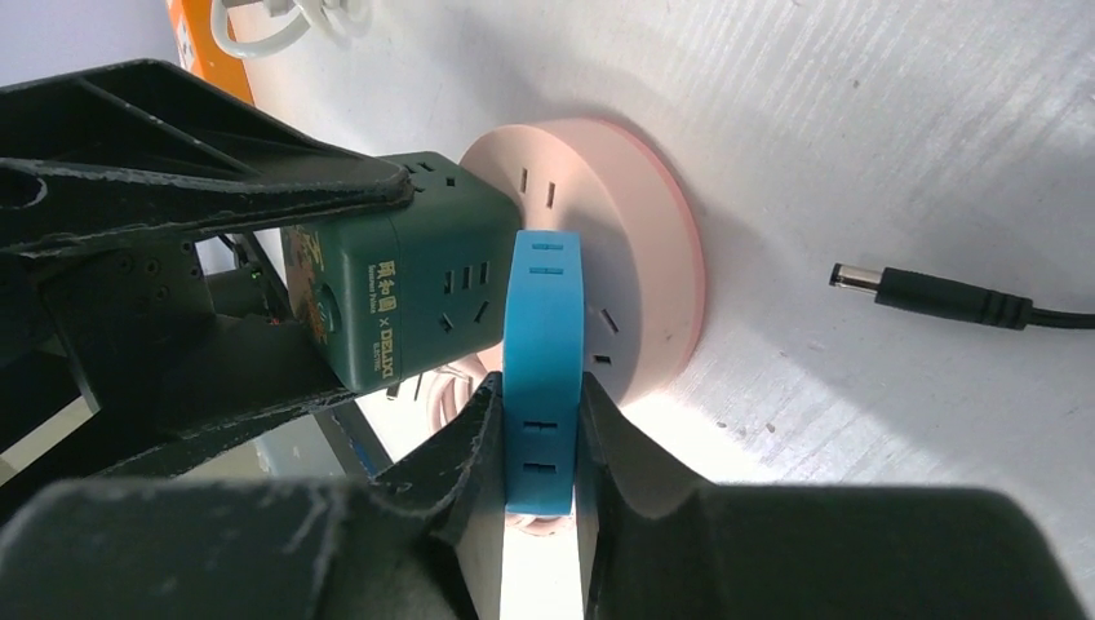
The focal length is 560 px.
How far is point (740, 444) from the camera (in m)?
0.17
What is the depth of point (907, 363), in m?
0.13
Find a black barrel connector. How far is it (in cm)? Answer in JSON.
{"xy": [943, 300], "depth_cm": 11.3}
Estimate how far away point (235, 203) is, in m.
0.13
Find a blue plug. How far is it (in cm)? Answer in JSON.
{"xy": [539, 335], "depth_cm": 11.4}
